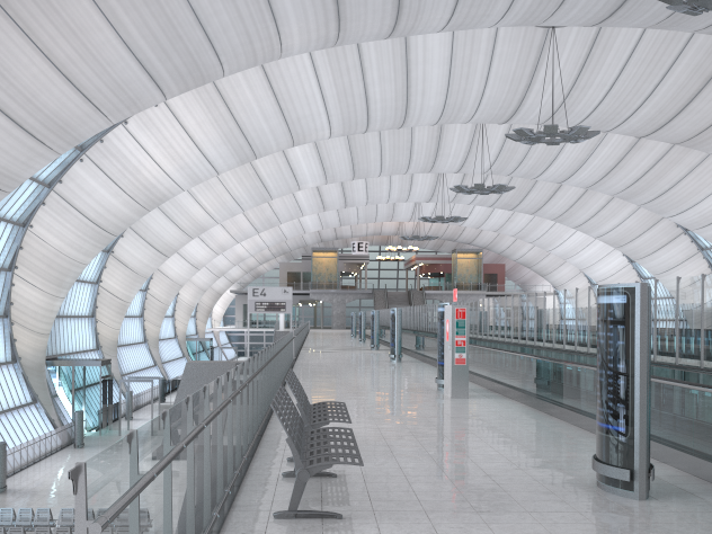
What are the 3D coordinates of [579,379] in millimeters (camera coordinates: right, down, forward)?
(3310, 1663, 14785)

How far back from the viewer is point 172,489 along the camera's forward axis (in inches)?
220

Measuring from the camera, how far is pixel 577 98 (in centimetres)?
4921

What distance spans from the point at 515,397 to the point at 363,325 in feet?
136

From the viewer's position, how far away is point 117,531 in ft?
13.1

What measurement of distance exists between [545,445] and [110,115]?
24.3 meters

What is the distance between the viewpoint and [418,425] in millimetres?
14438

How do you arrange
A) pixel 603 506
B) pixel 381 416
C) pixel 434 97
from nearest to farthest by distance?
pixel 603 506 → pixel 381 416 → pixel 434 97

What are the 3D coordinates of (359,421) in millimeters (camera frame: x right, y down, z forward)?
(59, 2315, 14828)

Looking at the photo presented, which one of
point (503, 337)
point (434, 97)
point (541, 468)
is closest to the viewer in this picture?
point (541, 468)

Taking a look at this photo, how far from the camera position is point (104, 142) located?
4514 cm

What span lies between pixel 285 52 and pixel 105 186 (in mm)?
16155

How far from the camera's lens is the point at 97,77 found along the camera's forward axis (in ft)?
99.2

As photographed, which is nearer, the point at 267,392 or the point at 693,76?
the point at 267,392

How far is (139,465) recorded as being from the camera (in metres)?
4.49

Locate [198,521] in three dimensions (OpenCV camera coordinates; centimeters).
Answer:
(-109, 176, 683)

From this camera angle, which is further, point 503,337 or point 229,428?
point 503,337

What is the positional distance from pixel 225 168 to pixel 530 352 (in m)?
30.5

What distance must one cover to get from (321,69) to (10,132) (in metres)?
18.1

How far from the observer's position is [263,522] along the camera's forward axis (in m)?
7.51

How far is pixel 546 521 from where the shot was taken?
7.67 metres

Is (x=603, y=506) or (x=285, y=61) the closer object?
(x=603, y=506)

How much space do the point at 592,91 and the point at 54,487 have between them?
3033 cm
